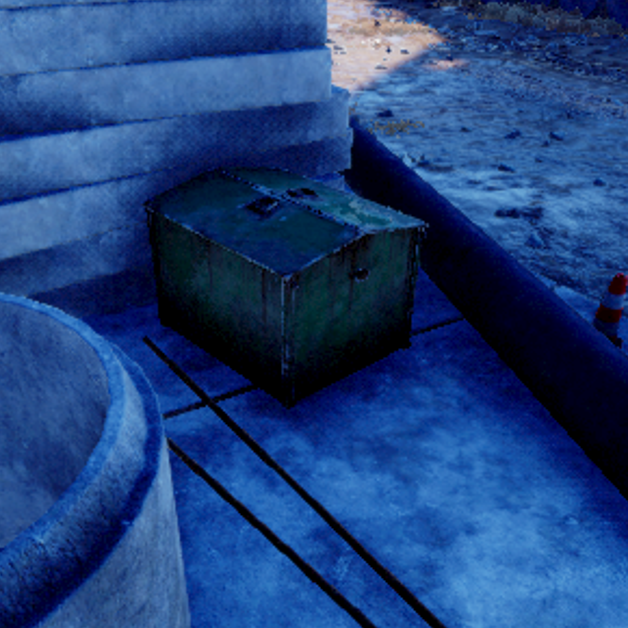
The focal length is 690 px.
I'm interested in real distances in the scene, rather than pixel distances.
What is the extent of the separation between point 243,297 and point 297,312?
38cm

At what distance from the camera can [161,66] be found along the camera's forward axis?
4.46 metres

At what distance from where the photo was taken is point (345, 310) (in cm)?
401

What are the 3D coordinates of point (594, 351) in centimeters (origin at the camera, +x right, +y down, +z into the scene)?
(145, 22, 367)

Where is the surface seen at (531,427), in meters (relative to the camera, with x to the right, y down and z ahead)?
(1.21, 0.66, 3.85)

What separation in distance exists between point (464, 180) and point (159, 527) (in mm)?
6236

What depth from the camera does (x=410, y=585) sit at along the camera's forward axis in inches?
111

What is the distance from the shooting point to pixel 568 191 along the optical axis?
7131 millimetres

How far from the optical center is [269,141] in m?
5.12

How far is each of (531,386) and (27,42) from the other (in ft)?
10.9

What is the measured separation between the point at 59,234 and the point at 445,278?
2.52m

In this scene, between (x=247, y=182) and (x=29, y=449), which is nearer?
(x=29, y=449)

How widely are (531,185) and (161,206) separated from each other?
4280 mm

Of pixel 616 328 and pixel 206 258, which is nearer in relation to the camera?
pixel 206 258

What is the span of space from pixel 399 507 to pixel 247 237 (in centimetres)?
167

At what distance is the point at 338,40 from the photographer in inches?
605

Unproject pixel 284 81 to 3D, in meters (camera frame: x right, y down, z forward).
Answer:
(-0.20, -1.43, 4.88)

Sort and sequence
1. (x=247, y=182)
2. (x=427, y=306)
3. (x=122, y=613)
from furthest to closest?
(x=427, y=306) > (x=247, y=182) > (x=122, y=613)

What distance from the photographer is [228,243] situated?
3867 mm

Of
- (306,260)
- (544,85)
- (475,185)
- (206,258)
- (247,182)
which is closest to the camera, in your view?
(306,260)

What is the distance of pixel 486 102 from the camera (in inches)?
421

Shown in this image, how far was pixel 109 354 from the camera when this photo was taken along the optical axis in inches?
79.3

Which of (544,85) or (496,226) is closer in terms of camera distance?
(496,226)
